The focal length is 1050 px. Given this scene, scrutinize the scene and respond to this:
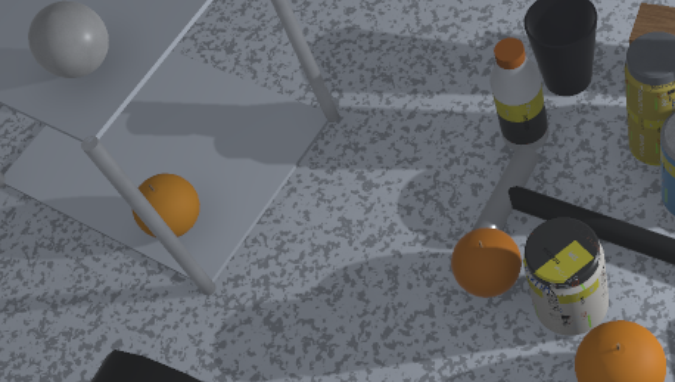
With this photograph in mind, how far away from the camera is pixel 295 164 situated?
1200 mm

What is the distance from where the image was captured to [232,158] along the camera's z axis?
1228mm

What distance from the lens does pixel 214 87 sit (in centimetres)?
129.4

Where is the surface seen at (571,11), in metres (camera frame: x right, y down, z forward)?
(0.253, -0.195, 1.123)

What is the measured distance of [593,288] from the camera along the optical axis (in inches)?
36.75

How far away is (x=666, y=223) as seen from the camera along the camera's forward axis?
1.04 metres

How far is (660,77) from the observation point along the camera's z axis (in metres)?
0.95

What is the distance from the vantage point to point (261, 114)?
1252 millimetres

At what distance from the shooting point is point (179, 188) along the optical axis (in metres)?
1.15
